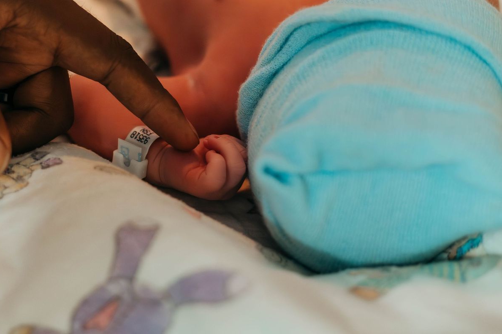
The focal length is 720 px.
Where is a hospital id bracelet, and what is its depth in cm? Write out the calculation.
Location: (134, 150)
Edges: (127, 170), (145, 126)
Size in pixels = √((145 − 127)² + (170 − 126)²) = 48 px
True size ≈ 2.1 cm
Distance from the camera = focal length × true size ÷ size in pixels = 720 × 2.1 ÷ 48 = 31.5 cm
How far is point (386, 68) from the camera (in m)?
0.240
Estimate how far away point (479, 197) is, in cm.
22.8
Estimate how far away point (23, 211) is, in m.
0.254
